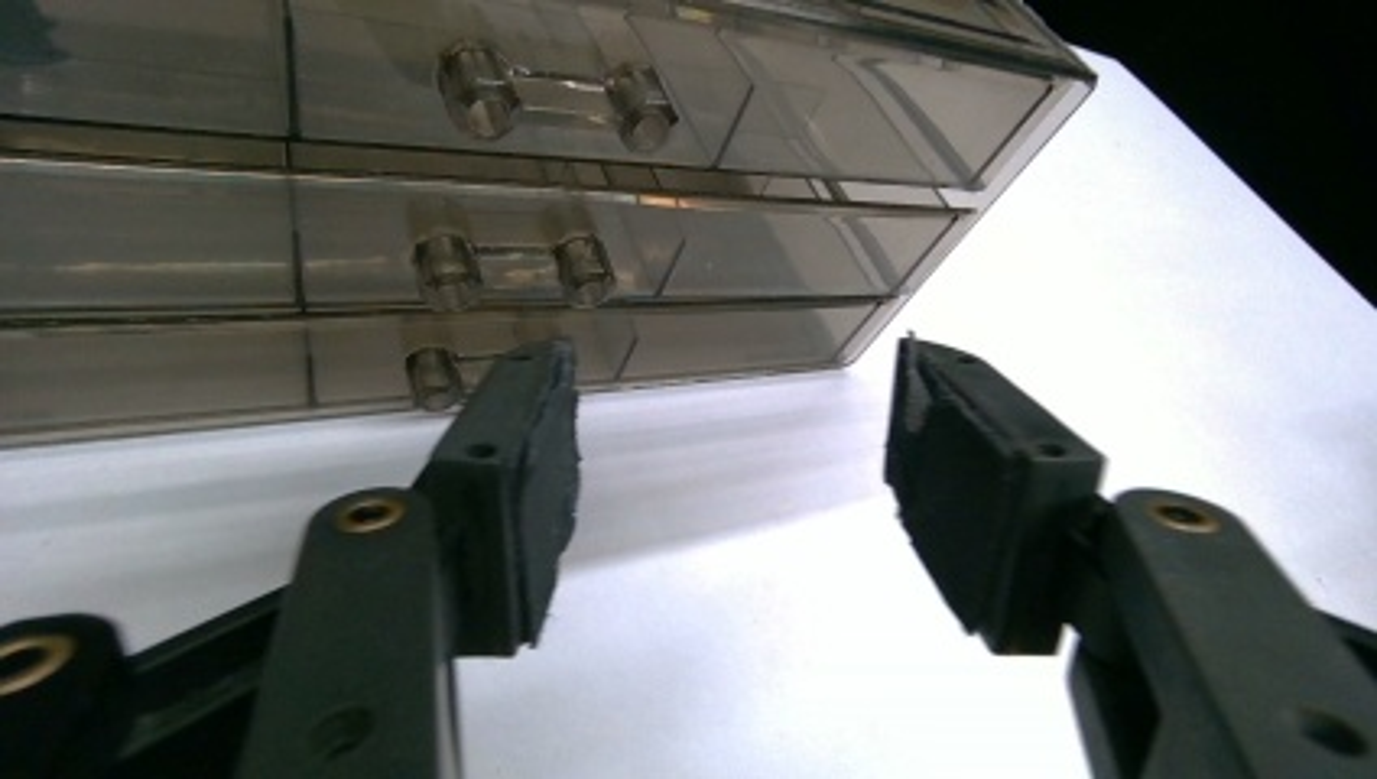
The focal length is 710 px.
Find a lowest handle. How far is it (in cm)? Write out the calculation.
Location: (440, 381)
Opposite edges: (425, 347), (444, 409)
Size in pixels = √((444 - 425)² + (409 - 347)²) = 65 px
Physical size ≈ 1.4 cm
Distance = focal length · physical size / size in pixels = 710 · 1.4 / 65 = 15.3 cm
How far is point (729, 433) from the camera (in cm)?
19.1
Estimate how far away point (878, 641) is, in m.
0.17
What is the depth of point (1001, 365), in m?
0.26
